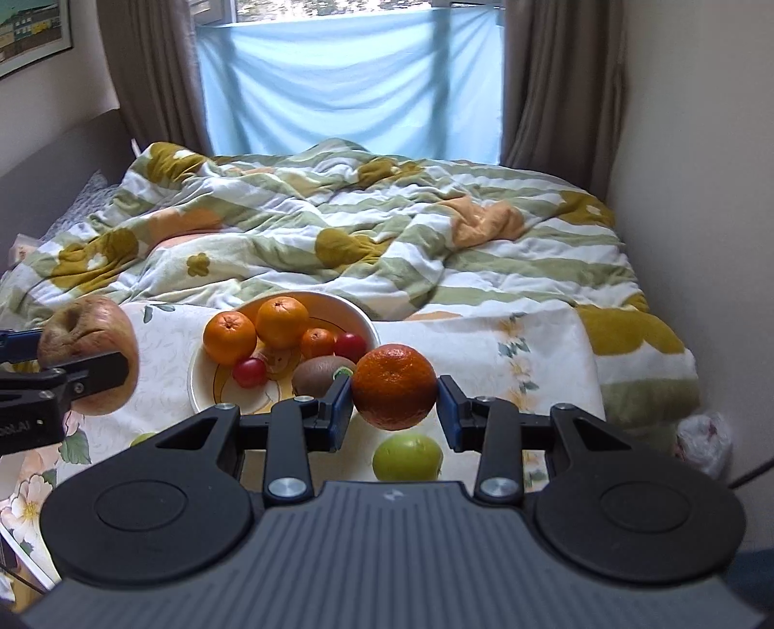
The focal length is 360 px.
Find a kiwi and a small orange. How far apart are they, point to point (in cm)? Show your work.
Kiwi: pixel (313, 376), depth ≈ 29.7 cm
Small orange: pixel (230, 339), depth ≈ 32.4 cm
Difference across the image ≈ 9.4 cm
Depth difference = 32.4 - 29.7 = 2.7 cm
Distance = sqrt(difference across the image^2 + depth difference^2) = sqrt(9.4^2 + 2.7^2) = 9.8 cm
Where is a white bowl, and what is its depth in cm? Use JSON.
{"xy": [211, 383], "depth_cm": 32.9}
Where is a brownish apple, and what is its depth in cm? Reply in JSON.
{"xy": [90, 326], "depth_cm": 12.9}
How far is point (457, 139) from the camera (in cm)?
138.5
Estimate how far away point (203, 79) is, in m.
1.205
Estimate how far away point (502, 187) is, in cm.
104.9
